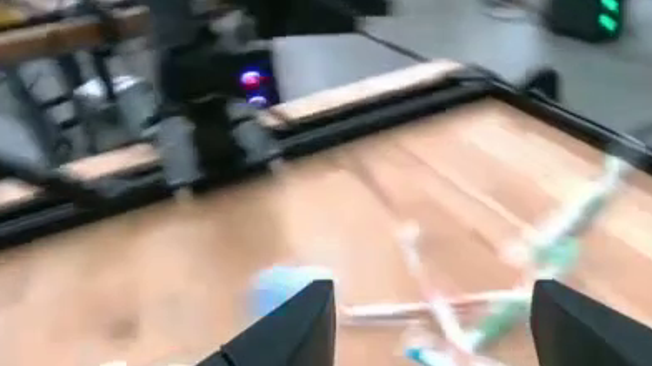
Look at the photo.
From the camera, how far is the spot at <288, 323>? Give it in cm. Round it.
8 cm

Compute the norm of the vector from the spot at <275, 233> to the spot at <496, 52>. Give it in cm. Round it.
331 cm

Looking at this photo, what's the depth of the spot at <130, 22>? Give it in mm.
1679 mm

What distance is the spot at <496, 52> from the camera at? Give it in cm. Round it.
348 cm

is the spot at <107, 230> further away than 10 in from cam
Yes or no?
Yes

